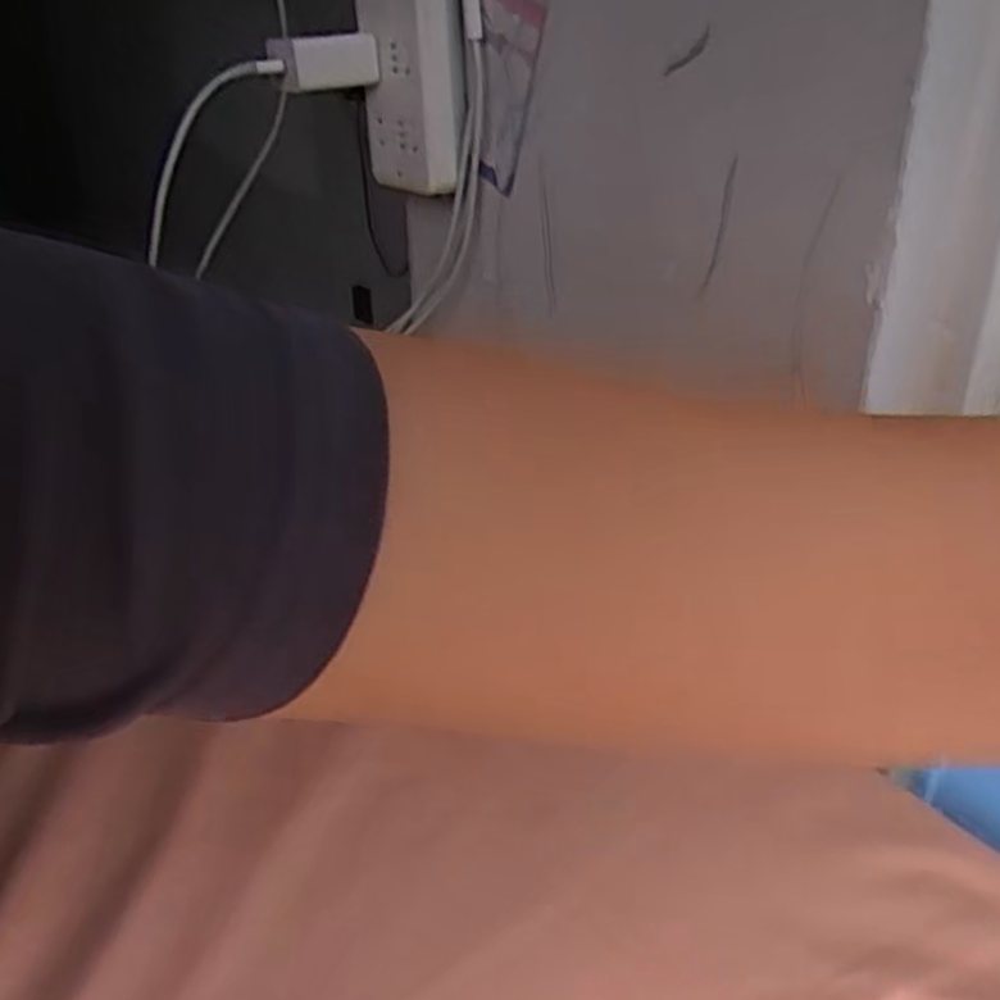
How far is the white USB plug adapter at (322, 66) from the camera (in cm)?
55.5
